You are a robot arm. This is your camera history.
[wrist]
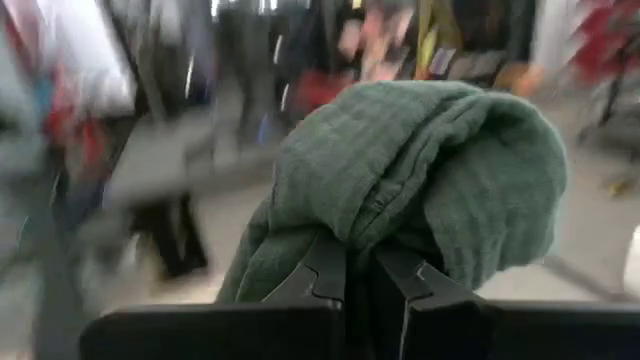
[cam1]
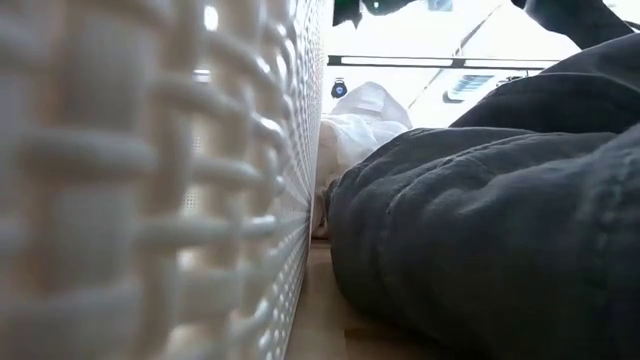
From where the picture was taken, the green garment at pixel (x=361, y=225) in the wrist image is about 0.09 meters away.
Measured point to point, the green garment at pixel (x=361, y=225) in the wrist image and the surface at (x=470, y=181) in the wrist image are 0.03 meters apart.
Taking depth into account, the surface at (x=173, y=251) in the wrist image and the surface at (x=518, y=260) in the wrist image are 0.80 meters apart.
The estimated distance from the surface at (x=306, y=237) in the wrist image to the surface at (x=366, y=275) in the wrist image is 0.02 meters.
